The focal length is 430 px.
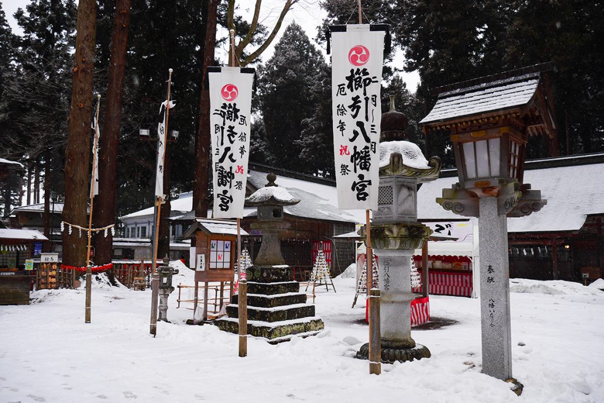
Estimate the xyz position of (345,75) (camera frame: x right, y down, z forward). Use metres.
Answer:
(0.70, -2.02, 6.84)

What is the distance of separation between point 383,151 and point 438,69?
80.4ft

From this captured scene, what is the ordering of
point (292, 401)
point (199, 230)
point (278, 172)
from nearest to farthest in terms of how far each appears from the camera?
point (292, 401), point (199, 230), point (278, 172)

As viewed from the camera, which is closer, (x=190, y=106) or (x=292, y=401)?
(x=292, y=401)

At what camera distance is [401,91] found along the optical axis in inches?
1503

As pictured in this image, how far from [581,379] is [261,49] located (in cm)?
1538

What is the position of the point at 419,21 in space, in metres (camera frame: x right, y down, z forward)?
(8.82, -13.50, 32.06)

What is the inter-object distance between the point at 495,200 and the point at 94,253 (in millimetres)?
17466

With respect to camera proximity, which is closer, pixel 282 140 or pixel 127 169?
pixel 127 169

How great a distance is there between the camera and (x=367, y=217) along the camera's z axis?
261 inches

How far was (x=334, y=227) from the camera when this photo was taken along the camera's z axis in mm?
27672

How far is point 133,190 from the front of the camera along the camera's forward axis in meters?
46.8

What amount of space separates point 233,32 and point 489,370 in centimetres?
732

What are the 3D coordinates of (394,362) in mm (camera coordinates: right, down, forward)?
(1523, 2651, 7059)

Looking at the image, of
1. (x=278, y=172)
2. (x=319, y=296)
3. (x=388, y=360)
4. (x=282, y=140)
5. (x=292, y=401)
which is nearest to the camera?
(x=292, y=401)

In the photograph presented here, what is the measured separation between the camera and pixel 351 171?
22.1 ft

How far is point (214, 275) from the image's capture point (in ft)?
36.5

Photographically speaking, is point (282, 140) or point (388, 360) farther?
point (282, 140)

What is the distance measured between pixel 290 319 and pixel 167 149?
59.1 ft

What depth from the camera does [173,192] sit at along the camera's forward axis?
129ft

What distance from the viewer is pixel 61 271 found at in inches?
616

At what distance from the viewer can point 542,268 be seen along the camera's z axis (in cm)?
2114

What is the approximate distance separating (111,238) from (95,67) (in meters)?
12.3
